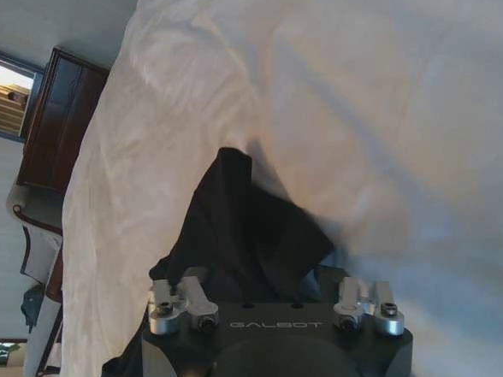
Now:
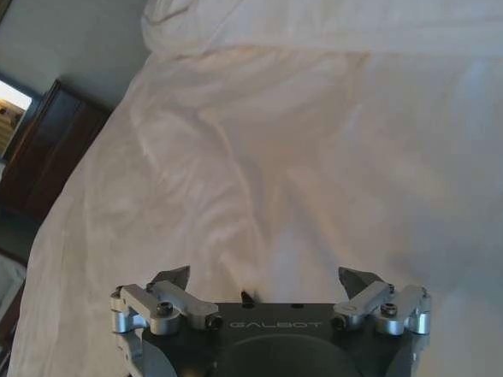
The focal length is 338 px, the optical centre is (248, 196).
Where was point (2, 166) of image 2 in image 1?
[22, 145]
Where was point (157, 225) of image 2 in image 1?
[167, 135]
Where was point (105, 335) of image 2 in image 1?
[135, 243]
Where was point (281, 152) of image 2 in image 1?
[271, 20]
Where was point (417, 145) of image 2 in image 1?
out of view
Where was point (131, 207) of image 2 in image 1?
[142, 132]
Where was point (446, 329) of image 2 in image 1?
[430, 94]
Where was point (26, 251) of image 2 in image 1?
[59, 219]
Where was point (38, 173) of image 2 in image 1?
[55, 146]
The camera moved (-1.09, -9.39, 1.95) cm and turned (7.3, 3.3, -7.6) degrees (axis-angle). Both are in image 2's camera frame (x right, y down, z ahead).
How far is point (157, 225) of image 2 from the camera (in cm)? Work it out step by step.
Match in image 1: (167, 135)
Lens distortion: small
Corrected for the turn = (167, 135) rotated by (-7.3, -3.3, 7.6) degrees = (154, 167)
Disparity in y = 167 − 225 = -58 px
Pixels from centre = 167 − 196 = -29 px
Depth = (focal length × move down − pixels from centre × move ahead) / disparity = (338 × (-9.39) − (-29) × 1.95) / (-58) = (-3173.82 − (-56.55)) / (-58) = -3117.27 / (-58) = 53.7 cm
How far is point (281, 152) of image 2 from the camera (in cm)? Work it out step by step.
Match in image 1: (271, 20)
Lens distortion: small
Corrected for the turn = (271, 20) rotated by (-7.3, -3.3, 7.6) degrees = (270, 75)
Disparity in y = 75 − 152 = -77 px
Pixels from centre = 75 − 196 = -121 px
Depth = (focal length × move down − pixels from centre × move ahead) / disparity = (338 × (-9.39) − (-121) × 1.95) / (-77) = (-3173.82 − (-235.95)) / (-77) = -2937.87 / (-77) = 38.2 cm
